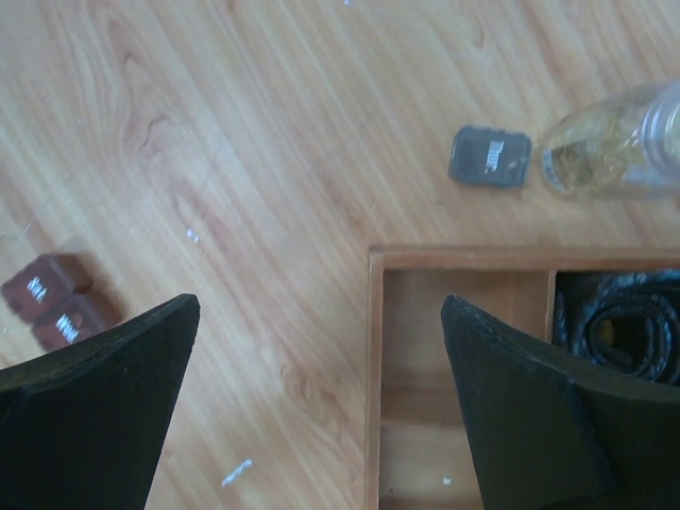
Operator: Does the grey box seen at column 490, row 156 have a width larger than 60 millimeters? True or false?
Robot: False.
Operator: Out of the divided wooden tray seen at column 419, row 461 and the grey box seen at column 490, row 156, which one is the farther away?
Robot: The divided wooden tray.
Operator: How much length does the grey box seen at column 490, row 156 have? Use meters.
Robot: About 0.040 meters.
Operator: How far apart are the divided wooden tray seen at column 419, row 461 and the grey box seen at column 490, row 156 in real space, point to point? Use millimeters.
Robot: About 190 millimeters.
